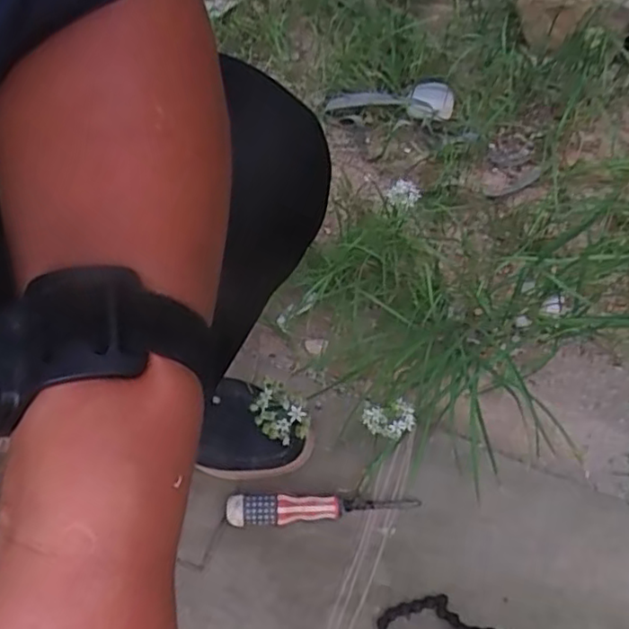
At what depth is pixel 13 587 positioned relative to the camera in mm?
162

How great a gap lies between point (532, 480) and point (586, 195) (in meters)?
0.353

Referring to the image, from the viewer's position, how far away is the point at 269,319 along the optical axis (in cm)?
75.4

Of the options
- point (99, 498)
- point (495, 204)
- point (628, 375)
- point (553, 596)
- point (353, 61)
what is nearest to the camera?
point (99, 498)

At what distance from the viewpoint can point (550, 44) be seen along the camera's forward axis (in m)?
0.773

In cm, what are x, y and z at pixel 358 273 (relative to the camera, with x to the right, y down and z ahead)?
(4.8, -4.5, 71.5)

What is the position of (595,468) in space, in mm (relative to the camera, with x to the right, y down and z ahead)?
(285, 156, 655)

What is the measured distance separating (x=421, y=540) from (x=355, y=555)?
68mm

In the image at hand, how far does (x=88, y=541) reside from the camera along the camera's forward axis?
166 millimetres

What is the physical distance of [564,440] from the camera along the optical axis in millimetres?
645

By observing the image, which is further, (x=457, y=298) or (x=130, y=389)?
(x=457, y=298)

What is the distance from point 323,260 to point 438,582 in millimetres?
360

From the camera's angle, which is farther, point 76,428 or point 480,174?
point 480,174

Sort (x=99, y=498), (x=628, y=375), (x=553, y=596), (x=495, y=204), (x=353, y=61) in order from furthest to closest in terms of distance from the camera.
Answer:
(x=353, y=61)
(x=495, y=204)
(x=628, y=375)
(x=553, y=596)
(x=99, y=498)

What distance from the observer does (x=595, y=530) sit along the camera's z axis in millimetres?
626

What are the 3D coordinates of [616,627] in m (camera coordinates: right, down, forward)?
(0.274, 0.284, 0.584)

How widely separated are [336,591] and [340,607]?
0.048ft

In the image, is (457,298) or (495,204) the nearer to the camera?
(457,298)

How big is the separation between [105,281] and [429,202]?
2.147 ft

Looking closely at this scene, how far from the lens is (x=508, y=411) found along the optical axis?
0.672 metres

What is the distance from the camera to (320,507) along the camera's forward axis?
63.6 centimetres

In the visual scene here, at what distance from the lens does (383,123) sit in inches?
34.57

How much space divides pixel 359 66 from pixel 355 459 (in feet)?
1.757
